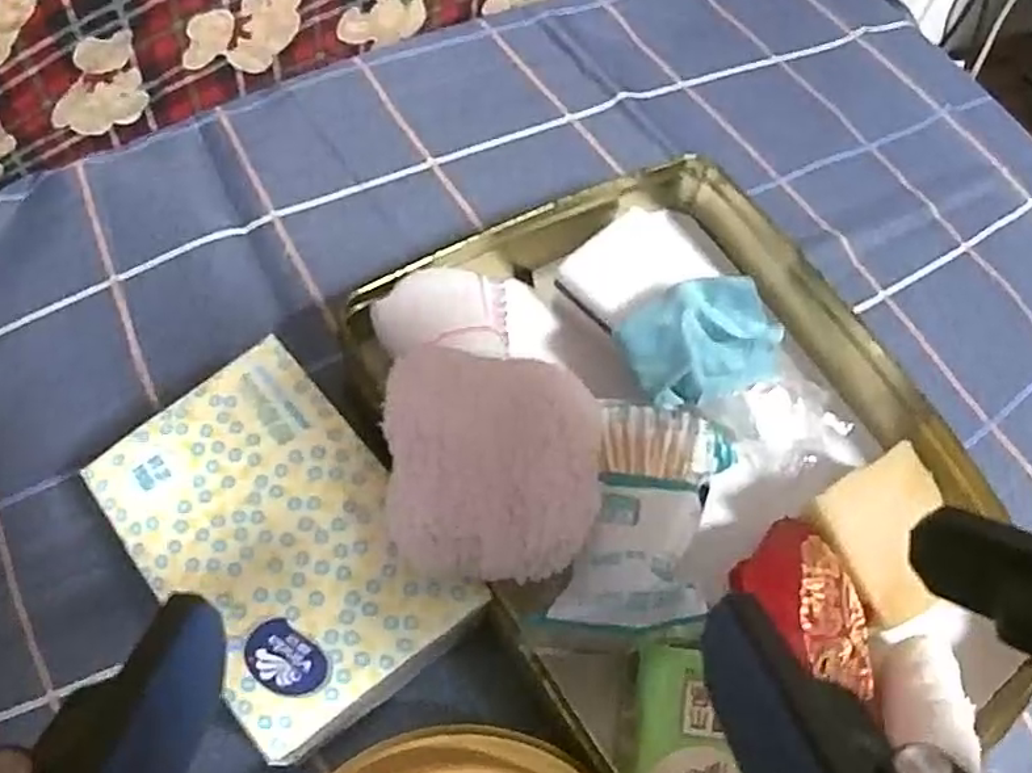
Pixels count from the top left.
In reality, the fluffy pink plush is 6.6 cm wide.
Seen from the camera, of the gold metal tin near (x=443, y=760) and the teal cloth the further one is the teal cloth.
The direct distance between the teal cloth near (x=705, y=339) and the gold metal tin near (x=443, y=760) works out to 19.2 cm.
